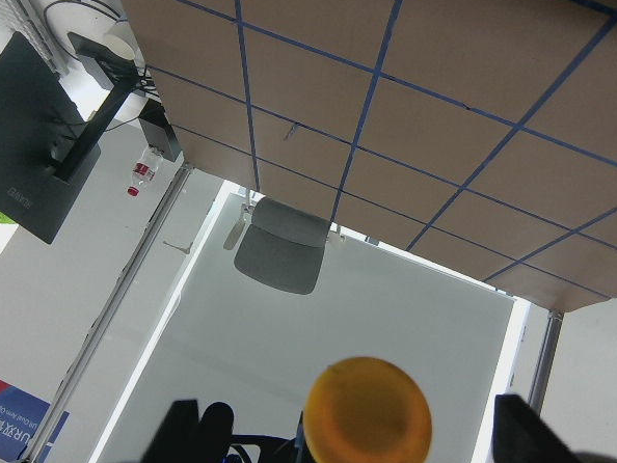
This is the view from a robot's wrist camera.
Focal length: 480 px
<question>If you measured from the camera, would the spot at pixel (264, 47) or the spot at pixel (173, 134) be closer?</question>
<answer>spot at pixel (264, 47)</answer>
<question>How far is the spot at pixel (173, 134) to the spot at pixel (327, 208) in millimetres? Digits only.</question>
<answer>498</answer>
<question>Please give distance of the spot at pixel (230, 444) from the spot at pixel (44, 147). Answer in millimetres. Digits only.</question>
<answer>1064</answer>
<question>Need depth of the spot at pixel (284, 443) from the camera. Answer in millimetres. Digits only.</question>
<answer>326</answer>
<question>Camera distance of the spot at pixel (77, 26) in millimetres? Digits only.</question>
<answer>1163</answer>
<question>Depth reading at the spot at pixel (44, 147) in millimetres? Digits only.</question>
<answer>1165</answer>
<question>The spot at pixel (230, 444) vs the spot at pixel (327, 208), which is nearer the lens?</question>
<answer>spot at pixel (230, 444)</answer>
